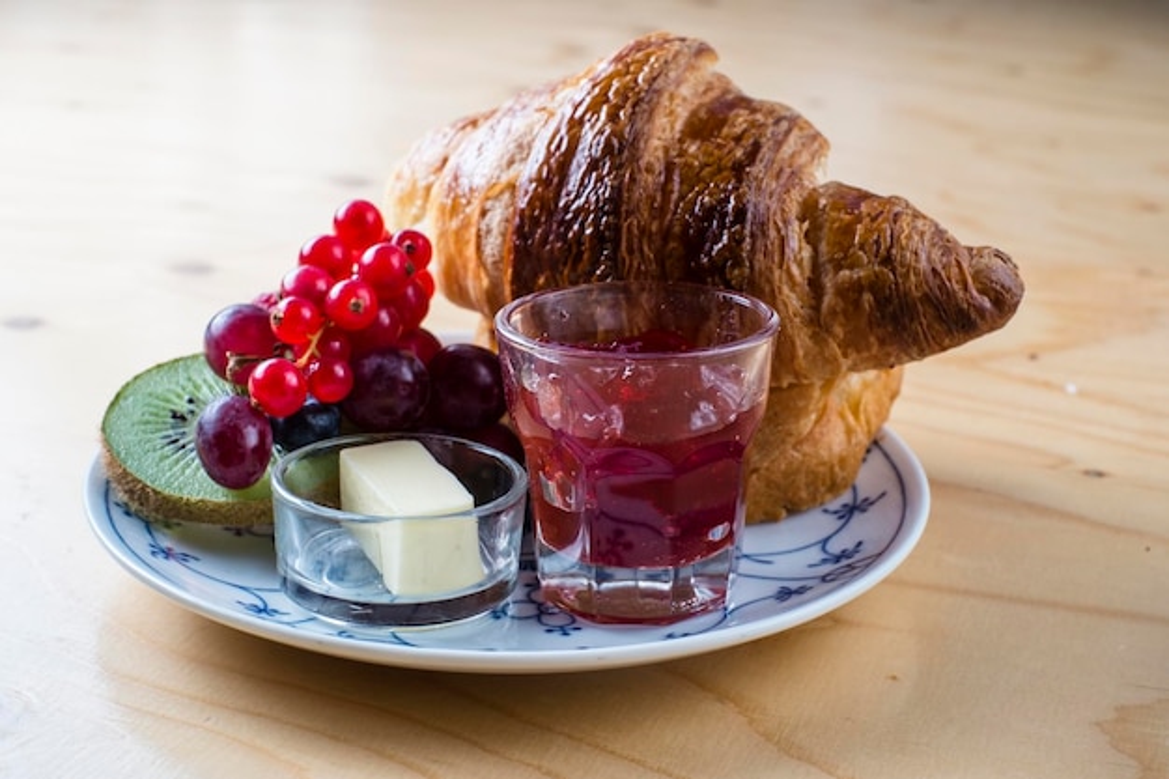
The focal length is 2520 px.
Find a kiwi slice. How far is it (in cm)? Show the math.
Location: (170, 449)
Edge pixels: (133, 378), (213, 524)
Size in pixels = sqrt((213 - 133)^2 + (524 - 378)^2) = 166 px
Real size: about 3.7 cm
Depth = focal length * real size / size in pixels = 2520 * 3.7 / 166 = 56.2 cm
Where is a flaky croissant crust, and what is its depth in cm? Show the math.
Location: (704, 225)
Edge pixels: (441, 129), (962, 342)
Size in pixels = sqrt((962 - 441)^2 + (342 - 129)^2) = 563 px
Real size: about 12.7 cm
Depth = focal length * real size / size in pixels = 2520 * 12.7 / 563 = 56.8 cm
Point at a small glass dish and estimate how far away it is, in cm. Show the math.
Location: (419, 540)
Edge pixels: (277, 538), (521, 535)
Size in pixels = sqrt((521 - 277)^2 + (538 - 535)^2) = 244 px
Real size: about 5.1 cm
Depth = focal length * real size / size in pixels = 2520 * 5.1 / 244 = 52.7 cm
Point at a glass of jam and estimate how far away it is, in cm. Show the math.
Location: (637, 439)
Edge pixels: (633, 623), (637, 283)
Size in pixels = sqrt((637 - 633)^2 + (623 - 283)^2) = 340 px
Real size: about 7.1 cm
Depth = focal length * real size / size in pixels = 2520 * 7.1 / 340 = 52.6 cm
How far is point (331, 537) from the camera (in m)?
0.525
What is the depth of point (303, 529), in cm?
52.6
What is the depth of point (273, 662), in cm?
52.1
